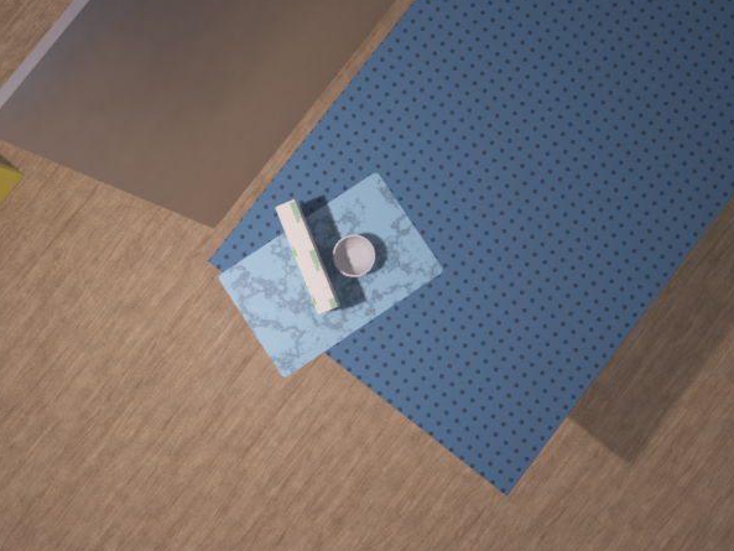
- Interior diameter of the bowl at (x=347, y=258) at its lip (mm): 86 mm
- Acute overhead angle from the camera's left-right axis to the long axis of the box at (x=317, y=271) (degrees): 68 deg
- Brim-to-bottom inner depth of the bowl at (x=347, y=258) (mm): 46 mm
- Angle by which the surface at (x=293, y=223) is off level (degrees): 0 deg
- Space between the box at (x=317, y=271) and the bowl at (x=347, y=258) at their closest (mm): 25 mm
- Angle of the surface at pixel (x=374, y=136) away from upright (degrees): 90 deg
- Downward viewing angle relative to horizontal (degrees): 88 deg
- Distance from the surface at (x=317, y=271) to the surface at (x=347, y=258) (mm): 123 mm
